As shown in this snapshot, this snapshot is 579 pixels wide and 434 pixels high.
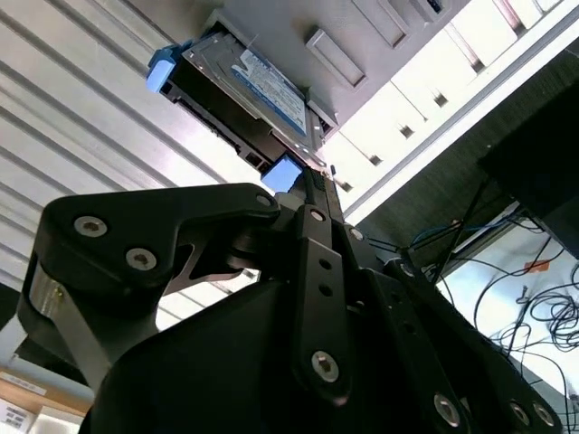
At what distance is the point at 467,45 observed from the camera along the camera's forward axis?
301 mm

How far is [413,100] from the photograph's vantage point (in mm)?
325

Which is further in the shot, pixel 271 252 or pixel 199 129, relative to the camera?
pixel 199 129

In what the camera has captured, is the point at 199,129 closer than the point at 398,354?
No

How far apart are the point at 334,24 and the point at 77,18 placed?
0.691ft

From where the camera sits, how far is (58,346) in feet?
0.271

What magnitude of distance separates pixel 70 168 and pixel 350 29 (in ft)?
0.983

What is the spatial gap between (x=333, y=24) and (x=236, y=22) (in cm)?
7.8

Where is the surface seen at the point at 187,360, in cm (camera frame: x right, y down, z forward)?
(-1.7, 2.5, 6.1)

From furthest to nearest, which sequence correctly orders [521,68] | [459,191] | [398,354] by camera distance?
1. [459,191]
2. [521,68]
3. [398,354]

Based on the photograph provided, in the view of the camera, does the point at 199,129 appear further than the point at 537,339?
No

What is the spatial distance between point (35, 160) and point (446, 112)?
40.3cm

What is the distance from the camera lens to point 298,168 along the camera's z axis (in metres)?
0.187

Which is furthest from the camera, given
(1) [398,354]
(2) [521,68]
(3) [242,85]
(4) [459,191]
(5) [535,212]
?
(4) [459,191]

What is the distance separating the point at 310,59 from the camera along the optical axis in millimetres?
299

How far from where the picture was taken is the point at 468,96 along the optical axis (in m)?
0.322

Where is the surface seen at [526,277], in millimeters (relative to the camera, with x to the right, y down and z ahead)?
(895, 235, 1335)

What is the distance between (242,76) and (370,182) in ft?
0.670

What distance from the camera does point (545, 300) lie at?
1396mm

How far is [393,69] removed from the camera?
30.3 cm

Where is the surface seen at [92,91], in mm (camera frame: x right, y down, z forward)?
(-177, -112, 321)

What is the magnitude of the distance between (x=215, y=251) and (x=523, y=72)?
1.098ft

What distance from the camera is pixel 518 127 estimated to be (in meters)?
1.160
